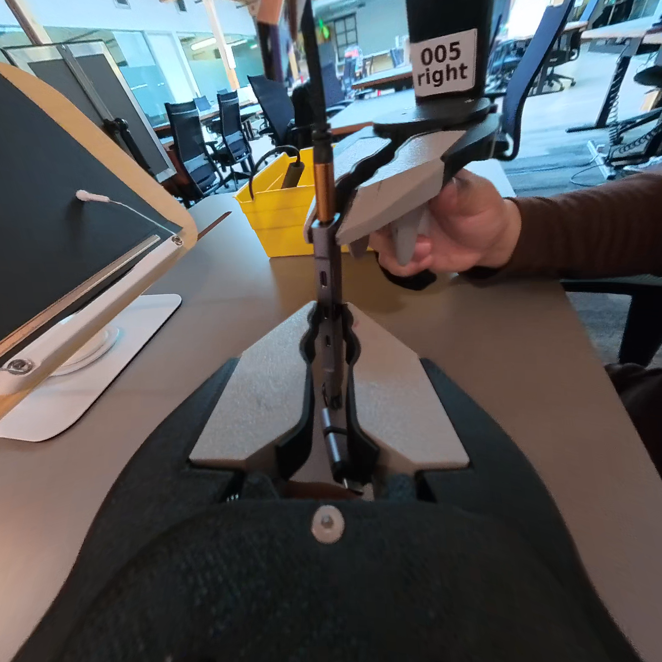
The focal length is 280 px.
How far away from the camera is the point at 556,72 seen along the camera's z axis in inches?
192.67

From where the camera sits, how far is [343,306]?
0.420 ft

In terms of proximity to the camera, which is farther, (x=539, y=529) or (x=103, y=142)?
(x=103, y=142)

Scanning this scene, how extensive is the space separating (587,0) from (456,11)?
24.837ft

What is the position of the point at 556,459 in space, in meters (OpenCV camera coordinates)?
(0.142, 0.081, 0.174)

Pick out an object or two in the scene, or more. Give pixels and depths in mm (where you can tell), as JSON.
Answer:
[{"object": "tilted monitor", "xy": [53, 214], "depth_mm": 258}, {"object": "black braided cable", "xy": [315, 71]}, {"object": "grey table", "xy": [465, 358], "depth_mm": 241}, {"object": "copper-coloured usb-c plug", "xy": [324, 193], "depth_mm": 108}, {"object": "slim grey hub", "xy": [324, 265], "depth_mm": 121}, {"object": "yellow bin", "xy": [286, 222], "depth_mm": 391}]

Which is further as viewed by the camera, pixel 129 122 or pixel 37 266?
pixel 129 122

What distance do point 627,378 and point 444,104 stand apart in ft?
1.31

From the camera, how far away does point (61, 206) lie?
265 millimetres

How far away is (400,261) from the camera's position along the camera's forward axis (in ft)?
0.54

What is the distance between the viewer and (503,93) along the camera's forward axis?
1.51 meters

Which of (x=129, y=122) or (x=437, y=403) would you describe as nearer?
(x=437, y=403)

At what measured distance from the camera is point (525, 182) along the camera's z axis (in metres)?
2.30

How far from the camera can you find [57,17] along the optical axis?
435.0 cm

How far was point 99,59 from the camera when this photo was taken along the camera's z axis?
0.68 meters

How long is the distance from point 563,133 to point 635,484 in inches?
167.95

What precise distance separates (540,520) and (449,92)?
242 millimetres

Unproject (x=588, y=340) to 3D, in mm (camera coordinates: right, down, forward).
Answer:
(214, 8, 231)
